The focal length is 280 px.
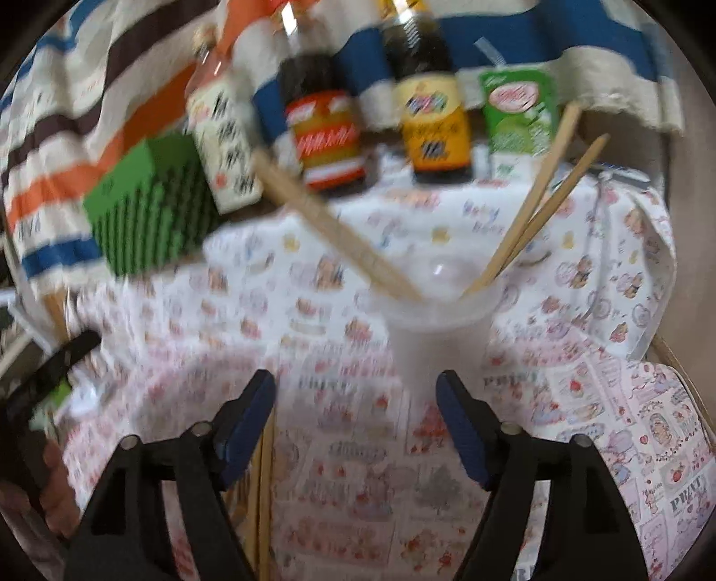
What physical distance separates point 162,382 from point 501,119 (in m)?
0.50

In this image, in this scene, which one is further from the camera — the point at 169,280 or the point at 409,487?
the point at 169,280

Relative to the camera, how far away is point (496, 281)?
6.23 inches

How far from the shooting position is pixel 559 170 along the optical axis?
0.571ft

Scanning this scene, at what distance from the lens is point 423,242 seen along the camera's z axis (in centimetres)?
22.5

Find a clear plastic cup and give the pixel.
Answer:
(436, 313)

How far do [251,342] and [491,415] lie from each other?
30.4 centimetres

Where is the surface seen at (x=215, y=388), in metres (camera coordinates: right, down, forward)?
(-0.162, 0.100, 0.275)

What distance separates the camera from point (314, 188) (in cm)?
24.3

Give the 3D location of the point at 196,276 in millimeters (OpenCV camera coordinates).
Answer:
(-185, -29, 278)

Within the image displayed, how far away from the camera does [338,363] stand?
0.904 feet

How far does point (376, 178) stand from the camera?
0.932ft

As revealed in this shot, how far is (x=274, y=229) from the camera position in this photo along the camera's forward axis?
237mm

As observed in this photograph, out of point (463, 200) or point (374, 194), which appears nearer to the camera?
point (463, 200)

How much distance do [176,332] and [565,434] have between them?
468mm

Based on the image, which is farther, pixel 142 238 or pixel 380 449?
pixel 142 238

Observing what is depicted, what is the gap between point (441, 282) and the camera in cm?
22.0

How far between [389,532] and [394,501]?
2.3 centimetres
